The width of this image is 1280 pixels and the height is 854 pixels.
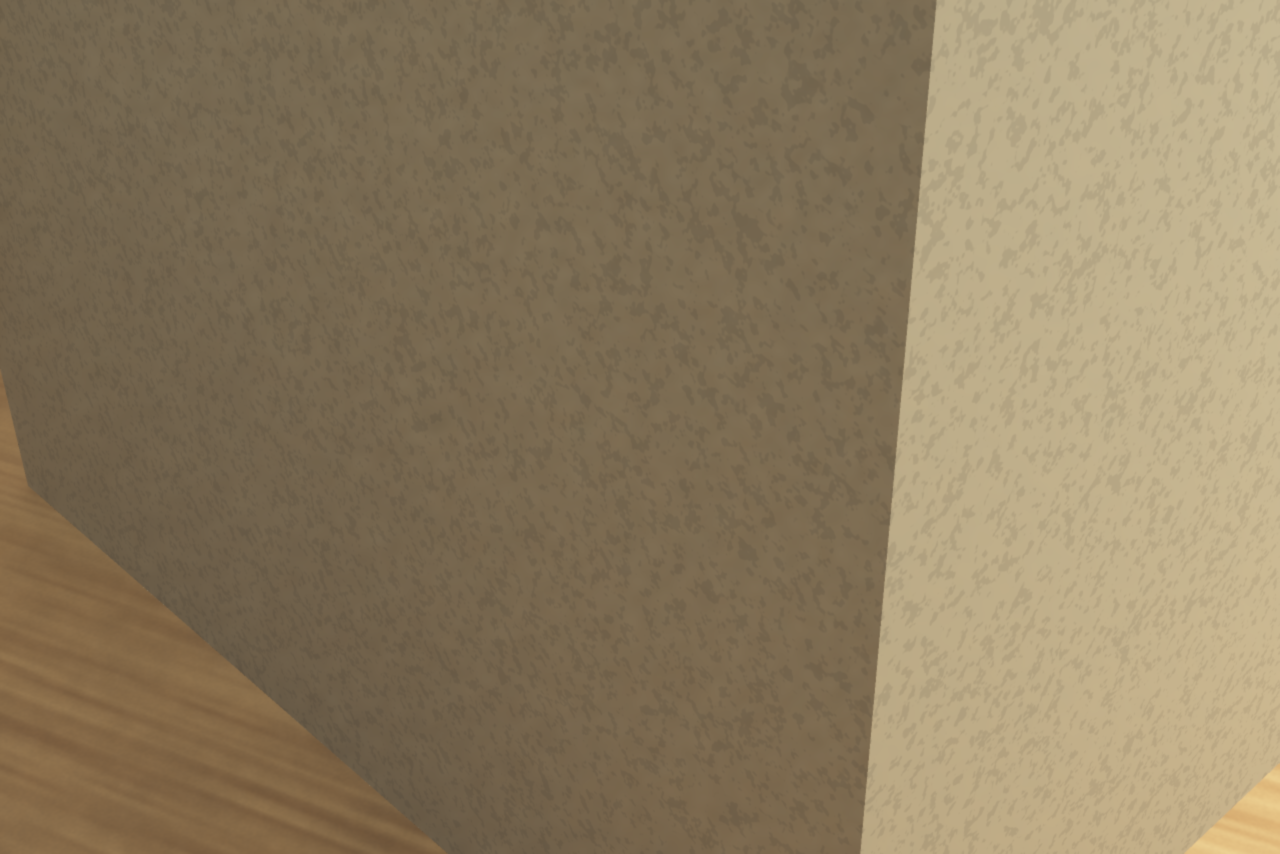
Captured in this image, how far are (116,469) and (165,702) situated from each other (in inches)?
2.08

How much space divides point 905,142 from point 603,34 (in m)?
0.044

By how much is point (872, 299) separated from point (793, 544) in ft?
0.123

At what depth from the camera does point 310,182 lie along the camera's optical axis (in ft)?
0.838

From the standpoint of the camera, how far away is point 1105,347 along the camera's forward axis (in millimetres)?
208

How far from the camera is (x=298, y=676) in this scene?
1.088 ft

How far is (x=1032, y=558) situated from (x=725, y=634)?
41 millimetres

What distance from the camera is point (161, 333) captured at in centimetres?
31.8

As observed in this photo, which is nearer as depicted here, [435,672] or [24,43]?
[435,672]

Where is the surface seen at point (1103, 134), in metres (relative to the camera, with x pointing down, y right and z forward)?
(-0.032, 0.051, 0.188)

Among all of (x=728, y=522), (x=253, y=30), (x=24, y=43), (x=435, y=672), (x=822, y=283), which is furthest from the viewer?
(x=24, y=43)

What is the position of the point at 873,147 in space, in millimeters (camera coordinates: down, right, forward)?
(-28, 23, 169)

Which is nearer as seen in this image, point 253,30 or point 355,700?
point 253,30

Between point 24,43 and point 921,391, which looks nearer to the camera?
point 921,391

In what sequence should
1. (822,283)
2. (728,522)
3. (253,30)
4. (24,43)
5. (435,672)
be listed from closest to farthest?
(822,283), (728,522), (253,30), (435,672), (24,43)

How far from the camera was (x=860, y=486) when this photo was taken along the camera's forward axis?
19.0 cm

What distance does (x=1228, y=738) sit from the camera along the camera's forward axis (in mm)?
301

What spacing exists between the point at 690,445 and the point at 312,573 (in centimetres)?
12.1

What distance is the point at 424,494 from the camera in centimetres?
26.6

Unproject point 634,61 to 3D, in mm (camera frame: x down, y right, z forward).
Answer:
(-41, -1, 191)

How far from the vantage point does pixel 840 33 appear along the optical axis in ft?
0.547

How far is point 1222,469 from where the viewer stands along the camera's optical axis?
25.0 cm

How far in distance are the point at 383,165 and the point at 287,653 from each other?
0.419 feet
